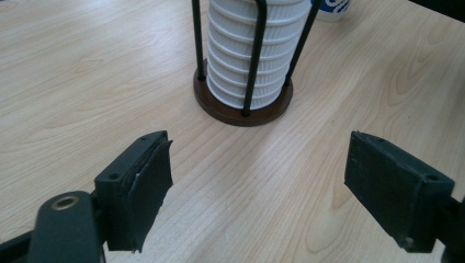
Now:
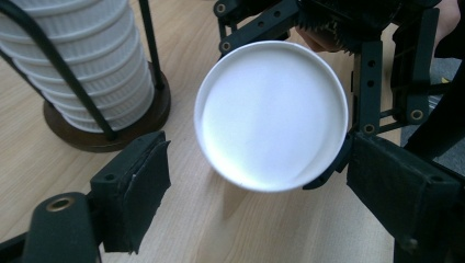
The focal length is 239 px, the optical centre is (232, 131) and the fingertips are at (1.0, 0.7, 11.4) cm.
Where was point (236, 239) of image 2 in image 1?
[343, 229]
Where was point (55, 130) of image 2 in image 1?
[198, 99]
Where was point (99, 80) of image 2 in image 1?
[266, 62]
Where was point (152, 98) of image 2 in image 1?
[280, 91]
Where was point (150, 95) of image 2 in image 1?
[281, 88]
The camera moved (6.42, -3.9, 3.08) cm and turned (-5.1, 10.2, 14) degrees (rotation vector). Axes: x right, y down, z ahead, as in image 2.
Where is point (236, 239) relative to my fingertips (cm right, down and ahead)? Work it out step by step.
In image 1: (343, 229)
Lens distortion: small
With the camera's turn undone = (343, 229) rotated by (5.1, -10.2, -14) degrees = (309, 178)
Disparity in x = 309 − 236 = 73 px
Pixels from centre = 309 − 232 = 77 px
Depth = (focal length × move right − pixels from centre × move ahead) / disparity = (239 × 6.42 − 77 × 3.08) / 73 = (1534.38 − 237.16) / 73 = 1297.22 / 73 = 17.8 cm
Right of the camera = (x − centre x) × depth / focal length = (236 − 232) × 17.8 / 239 = 0.3 cm
Down from the camera = (y − centre y) × depth / focal length = (239 − 131) × 17.8 / 239 = 8.0 cm
From the fingertips = (right, down, depth) − fingertips = (0.3, 8.0, 17.8) − (1.0, 0.7, 11.4) = (-0.7, 7.3, 6.4) cm
Between the fingers? no
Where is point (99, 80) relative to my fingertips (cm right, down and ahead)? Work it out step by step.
In image 1: (266, 62)
Lens distortion: small
With the camera's turn undone = (266, 62) rotated by (5.1, -10.2, -14) degrees = (203, 38)
Disparity in x = 203 − 99 = 104 px
Pixels from centre = 203 − 232 = -29 px
Depth = (focal length × move right − pixels from centre × move ahead) / disparity = (239 × 6.42 − (-29) × 3.08) / 104 = (1534.38 − (-89.32)) / 104 = 1623.7 / 104 = 15.6 cm
Right of the camera = (x − centre x) × depth / focal length = (99 − 232) × 15.6 / 239 = -8.7 cm
Down from the camera = (y − centre y) × depth / focal length = (80 − 131) × 15.6 / 239 = -3.3 cm
From the fingertips = (right, down, depth) − fingertips = (-8.7, -3.3, 15.6) − (1.0, 0.7, 11.4) = (-9.7, -4.0, 4.2) cm
Between the fingers? no
